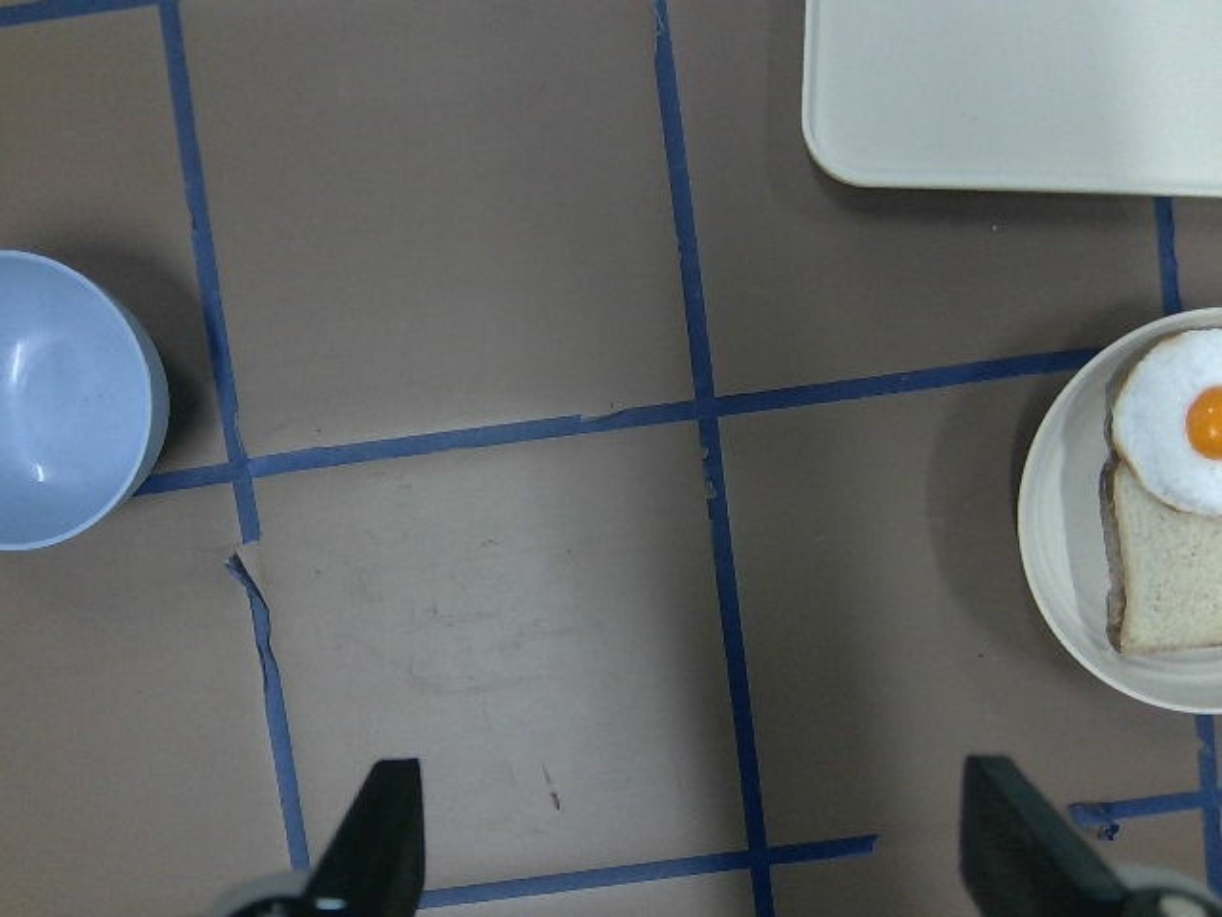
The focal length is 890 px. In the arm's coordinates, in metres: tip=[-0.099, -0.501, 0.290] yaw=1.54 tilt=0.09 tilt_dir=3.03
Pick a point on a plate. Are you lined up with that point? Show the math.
Plate: pixel (1058, 495)
Going straight down, the gripper lands at: (641, 560)
Gap right in the picture ≈ 0.210 m
Gap up in the picture ≈ 0.029 m
Picture right, in the arm's axes = (cos(yaw), sin(yaw)) = (cos(1.54), sin(1.54)) = (0.031, 1.000)
Picture up, in the arm's axes = (-sin(yaw), cos(yaw)) = (-1.000, 0.031)
Move = gap right × picture right + gap up × picture up = 0.210 × (0.031, 1.000) + 0.029 × (-1.000, 0.031) = (-0.022, 0.211) m
Target = tip + move = (-0.099, -0.501) + (-0.022, 0.211) = (-0.121, -0.290) m
Length of the move = √((-0.022)² + 0.211²) = 0.212 m
Lined up (within 0.02 m)? 0.212 ≥ 0.02, so no
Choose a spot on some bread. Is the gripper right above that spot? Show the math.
Bread: pixel (1165, 553)
Going straight down, the gripper lands at: (641, 560)
Gap right in the picture ≈ 0.258 m
Gap up in the picture ≈ 0.001 m
Picture right, in the arm's axes = (cos(yaw), sin(yaw)) = (cos(1.54), sin(1.54)) = (0.031, 1.000)
Picture up, in the arm's axes = (-sin(yaw), cos(yaw)) = (-1.000, 0.031)
Move = gap right × picture right + gap up × picture up = 0.258 × (0.031, 1.000) + 0.001 × (-1.000, 0.031) = (0.007, 0.258) m
Target = tip + move = (-0.099, -0.501) + (0.007, 0.258) = (-0.092, -0.243) m
Length of the move = √(0.007² + 0.258²) = 0.258 m
Lined up (within 0.02 m)? 0.258 ≥ 0.02, so no
